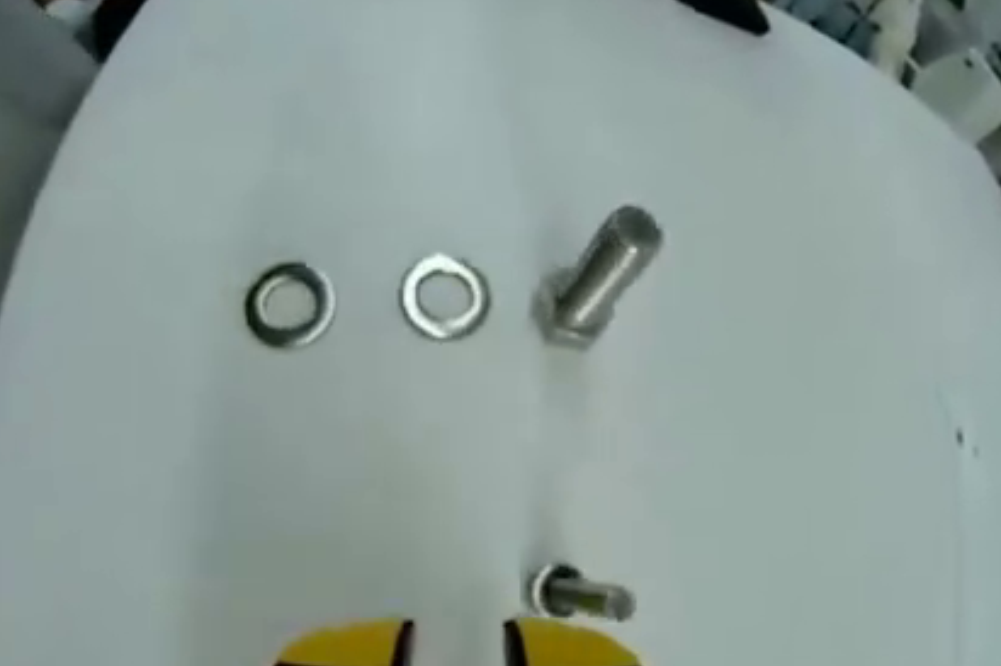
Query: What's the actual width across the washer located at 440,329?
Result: 3.5 centimeters.
